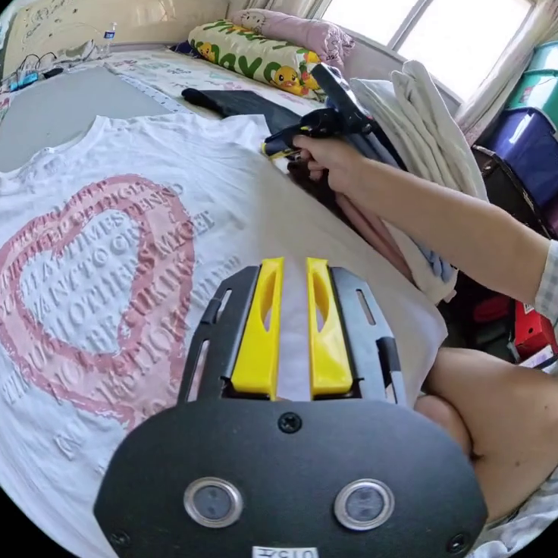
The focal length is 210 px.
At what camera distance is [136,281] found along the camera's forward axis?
0.193m

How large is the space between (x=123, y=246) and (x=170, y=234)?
58mm

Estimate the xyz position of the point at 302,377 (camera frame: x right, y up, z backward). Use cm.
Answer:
(2.3, -9.9, -20.2)

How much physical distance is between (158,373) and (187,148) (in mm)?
365

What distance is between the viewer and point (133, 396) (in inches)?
5.63

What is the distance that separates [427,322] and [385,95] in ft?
1.385

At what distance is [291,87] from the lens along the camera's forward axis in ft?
3.243

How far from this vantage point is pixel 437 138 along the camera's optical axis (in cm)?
27.3

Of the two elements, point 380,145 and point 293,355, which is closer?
point 293,355

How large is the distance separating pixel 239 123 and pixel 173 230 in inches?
15.17

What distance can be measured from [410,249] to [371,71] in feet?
5.903

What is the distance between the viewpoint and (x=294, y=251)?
0.290m

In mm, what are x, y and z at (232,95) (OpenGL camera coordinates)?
(-180, 636, -567)

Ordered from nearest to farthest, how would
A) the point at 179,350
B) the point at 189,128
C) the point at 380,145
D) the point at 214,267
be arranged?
the point at 179,350 → the point at 214,267 → the point at 380,145 → the point at 189,128

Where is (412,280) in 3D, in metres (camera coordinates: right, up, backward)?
(0.250, -0.009, -0.353)

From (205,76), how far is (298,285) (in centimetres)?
117.2

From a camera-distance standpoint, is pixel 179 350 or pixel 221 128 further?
pixel 221 128

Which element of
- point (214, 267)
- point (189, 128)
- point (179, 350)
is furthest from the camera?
point (189, 128)

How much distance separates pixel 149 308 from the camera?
7.33 inches

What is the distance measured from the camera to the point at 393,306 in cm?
29.1

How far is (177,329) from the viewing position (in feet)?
0.616

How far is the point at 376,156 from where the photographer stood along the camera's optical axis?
1.023ft
